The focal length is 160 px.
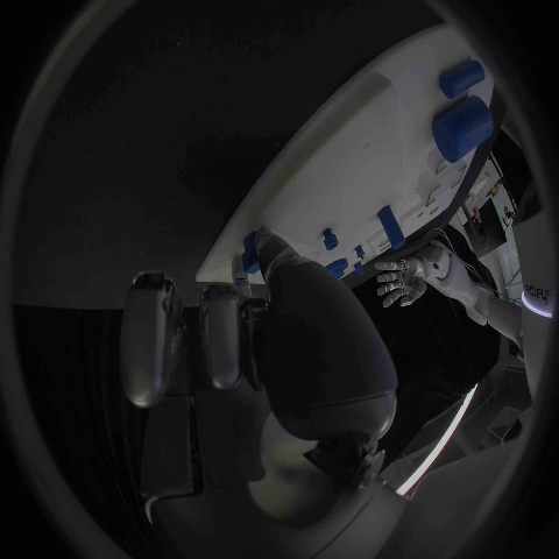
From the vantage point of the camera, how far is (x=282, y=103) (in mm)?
61
